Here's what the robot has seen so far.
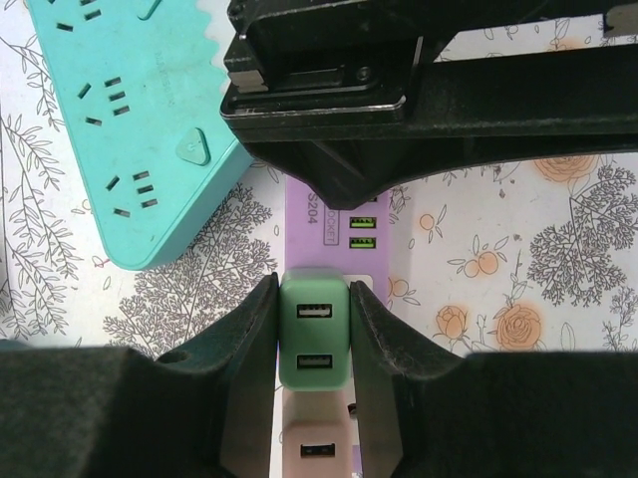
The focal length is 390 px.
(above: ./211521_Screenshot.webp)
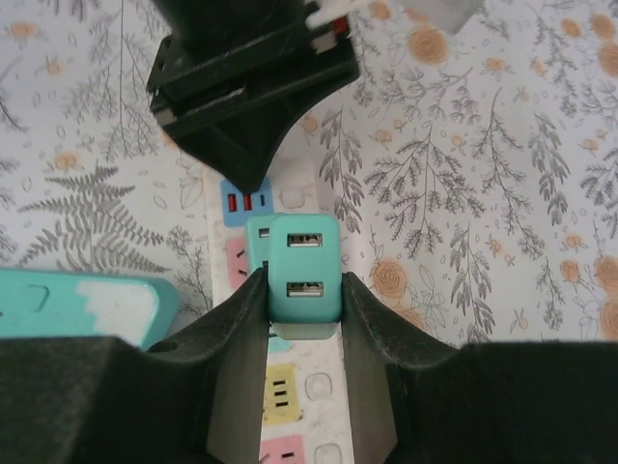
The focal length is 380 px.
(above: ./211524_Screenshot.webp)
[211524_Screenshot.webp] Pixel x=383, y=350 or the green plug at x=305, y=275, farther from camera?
the green plug at x=305, y=275
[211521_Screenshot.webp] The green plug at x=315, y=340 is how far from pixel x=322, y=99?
8.1 cm
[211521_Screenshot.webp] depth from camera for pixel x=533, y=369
3.3 cm
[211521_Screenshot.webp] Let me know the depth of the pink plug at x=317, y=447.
14.3 cm
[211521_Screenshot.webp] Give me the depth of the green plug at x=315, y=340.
13.5 cm
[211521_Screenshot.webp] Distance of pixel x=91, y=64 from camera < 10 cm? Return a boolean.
false
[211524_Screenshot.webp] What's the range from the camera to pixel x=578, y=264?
32.2 cm
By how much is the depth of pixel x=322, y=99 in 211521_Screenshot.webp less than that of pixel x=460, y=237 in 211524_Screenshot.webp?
21.9 cm
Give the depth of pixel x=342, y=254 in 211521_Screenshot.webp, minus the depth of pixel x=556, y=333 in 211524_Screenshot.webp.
-12.2 cm
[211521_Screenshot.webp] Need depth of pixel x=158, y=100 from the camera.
16.6 cm
